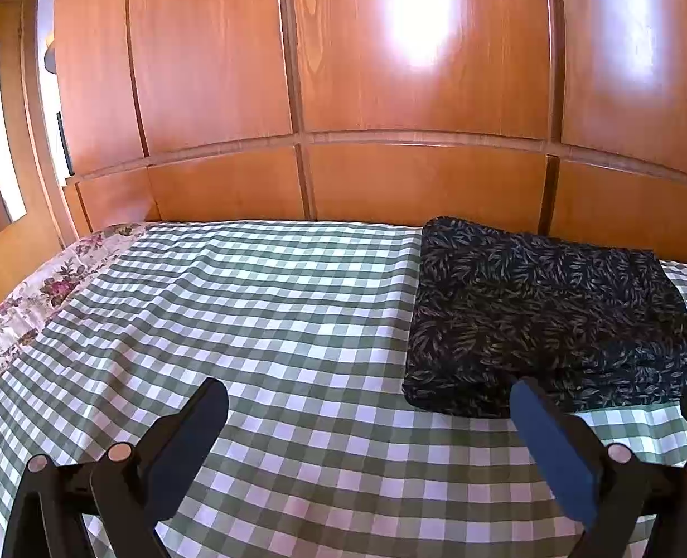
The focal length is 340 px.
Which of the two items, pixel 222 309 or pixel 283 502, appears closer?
pixel 283 502

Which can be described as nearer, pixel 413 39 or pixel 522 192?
pixel 413 39

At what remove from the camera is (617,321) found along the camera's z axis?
232 mm

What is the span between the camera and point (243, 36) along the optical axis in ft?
1.465

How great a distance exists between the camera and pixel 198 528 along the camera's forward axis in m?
0.169

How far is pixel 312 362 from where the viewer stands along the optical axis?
0.302m

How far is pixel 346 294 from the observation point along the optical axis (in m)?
0.384

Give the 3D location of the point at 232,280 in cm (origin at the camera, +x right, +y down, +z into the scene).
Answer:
(-14.7, 0.2, 43.5)

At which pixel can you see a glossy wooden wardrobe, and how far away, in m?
(424,52), 0.393 m

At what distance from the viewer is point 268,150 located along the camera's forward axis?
0.553 metres

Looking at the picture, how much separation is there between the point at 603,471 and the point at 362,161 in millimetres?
518

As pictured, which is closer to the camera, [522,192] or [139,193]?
[522,192]

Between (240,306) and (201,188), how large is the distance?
37.2 centimetres

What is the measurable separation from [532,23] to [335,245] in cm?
43.1

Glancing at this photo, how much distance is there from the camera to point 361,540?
162 millimetres

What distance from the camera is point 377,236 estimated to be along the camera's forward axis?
0.477 meters

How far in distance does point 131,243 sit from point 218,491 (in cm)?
54.1

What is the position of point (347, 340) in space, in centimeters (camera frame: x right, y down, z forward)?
(0.4, 5.8, 31.8)
